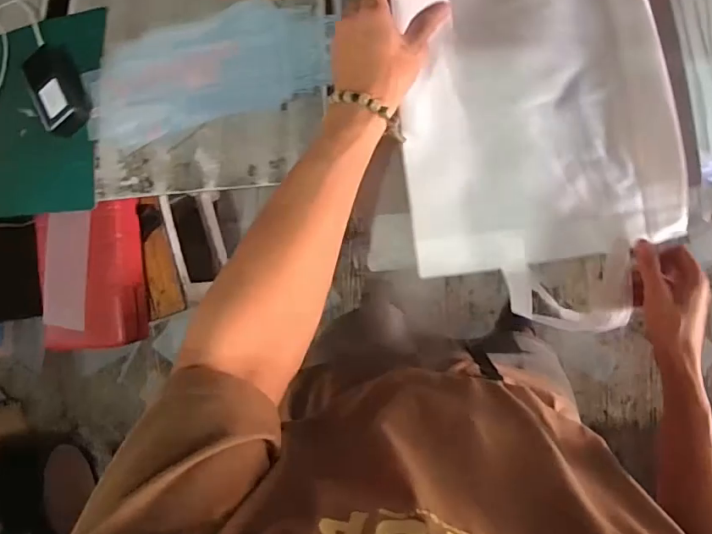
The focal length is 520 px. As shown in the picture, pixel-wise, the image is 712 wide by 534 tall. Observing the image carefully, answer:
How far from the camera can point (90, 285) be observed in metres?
0.844

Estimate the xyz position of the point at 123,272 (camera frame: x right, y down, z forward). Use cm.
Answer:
(-41.3, 1.6, 85.9)

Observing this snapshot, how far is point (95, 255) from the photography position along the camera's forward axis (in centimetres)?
83.9

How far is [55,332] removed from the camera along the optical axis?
856mm

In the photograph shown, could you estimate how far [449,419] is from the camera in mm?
404

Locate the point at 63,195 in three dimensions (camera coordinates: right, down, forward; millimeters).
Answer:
(-412, -90, 642)

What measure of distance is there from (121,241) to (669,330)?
834mm

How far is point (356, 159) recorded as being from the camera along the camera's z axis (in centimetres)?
41.6

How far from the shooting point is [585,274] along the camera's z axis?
0.498 metres

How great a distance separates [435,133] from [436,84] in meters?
0.051

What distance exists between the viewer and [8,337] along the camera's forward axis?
136.2 cm

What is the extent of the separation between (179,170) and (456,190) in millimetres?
359

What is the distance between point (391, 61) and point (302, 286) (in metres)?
0.200

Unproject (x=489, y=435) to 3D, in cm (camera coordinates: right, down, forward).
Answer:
(9.8, 13.0, 37.3)

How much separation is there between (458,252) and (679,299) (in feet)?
0.721

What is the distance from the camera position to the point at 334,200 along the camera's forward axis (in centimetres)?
40.6

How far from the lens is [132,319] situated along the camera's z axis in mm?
868
